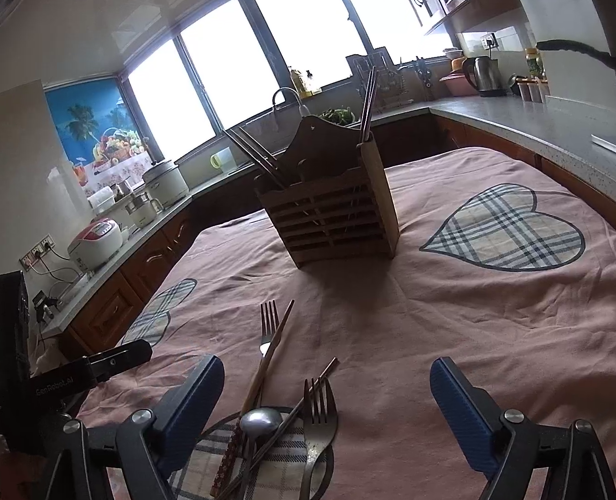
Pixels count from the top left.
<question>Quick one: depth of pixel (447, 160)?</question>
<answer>537 millimeters</answer>
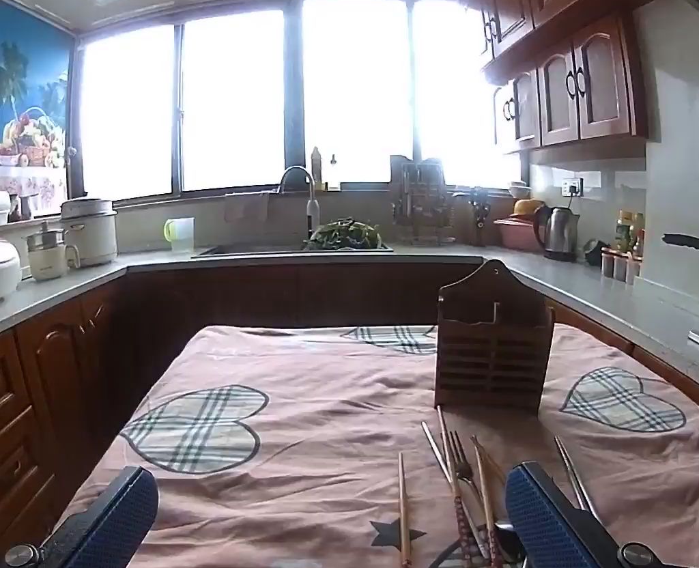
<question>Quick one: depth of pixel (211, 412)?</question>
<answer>493 millimeters</answer>
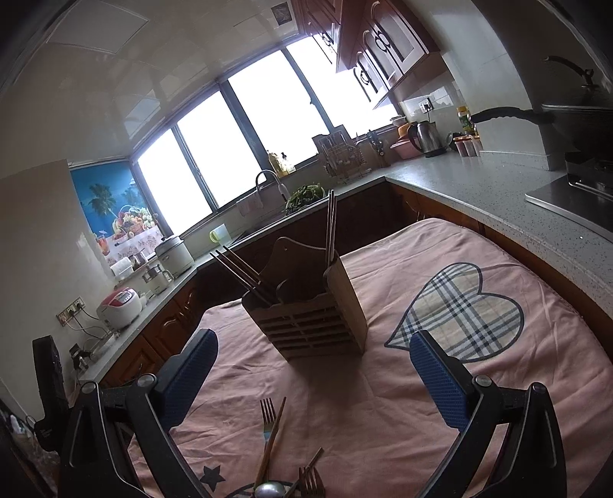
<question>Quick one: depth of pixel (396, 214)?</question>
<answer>1332 millimeters</answer>
